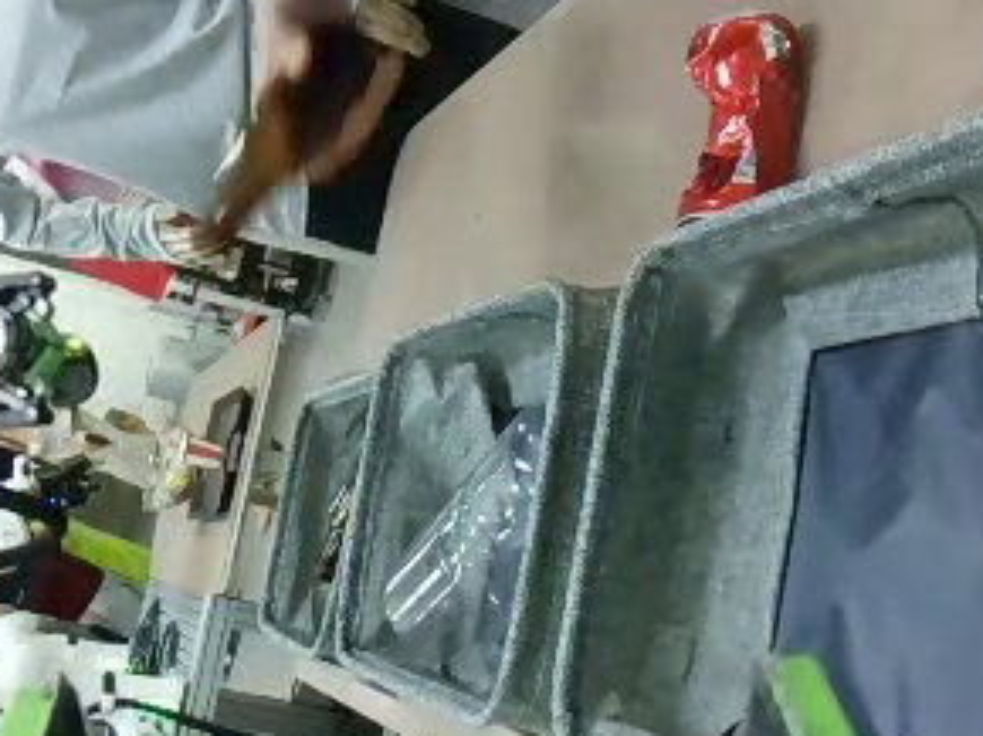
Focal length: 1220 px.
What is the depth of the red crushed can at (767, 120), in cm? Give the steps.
Physical span ≈ 4.7 cm
Endpoints: (708, 117), (800, 123)
Span in pixels = √((800 - 708)² + (123 - 117)²) = 92 px
Depth = focal length · physical span / span in pixels = 1220 · 4.7 / 92 = 62.3 cm
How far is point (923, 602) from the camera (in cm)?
41.1
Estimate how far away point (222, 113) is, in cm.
130.0
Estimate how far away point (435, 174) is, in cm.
119.2
